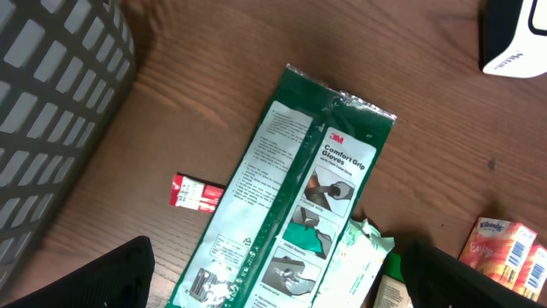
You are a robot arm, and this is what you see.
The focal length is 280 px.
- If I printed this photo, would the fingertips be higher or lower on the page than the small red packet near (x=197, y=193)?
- In the photo, the fingertips appear lower than the small red packet near (x=197, y=193).
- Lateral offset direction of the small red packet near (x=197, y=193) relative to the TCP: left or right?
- The lateral correction needed for the small red packet near (x=197, y=193) is to the left.
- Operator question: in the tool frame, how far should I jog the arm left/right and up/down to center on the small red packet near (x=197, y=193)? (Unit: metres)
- The in-plane displacement from the gripper axis to the small red packet near (x=197, y=193) amounts to 0.085 m left and 0.099 m down.
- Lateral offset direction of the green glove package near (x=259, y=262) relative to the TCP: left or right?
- The lateral correction needed for the green glove package near (x=259, y=262) is to the left.
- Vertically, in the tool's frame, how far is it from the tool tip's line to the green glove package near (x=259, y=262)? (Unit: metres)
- To bring the jaws onto the green glove package near (x=259, y=262) vertically in the wrist view, the gripper should travel 0.153 m down.
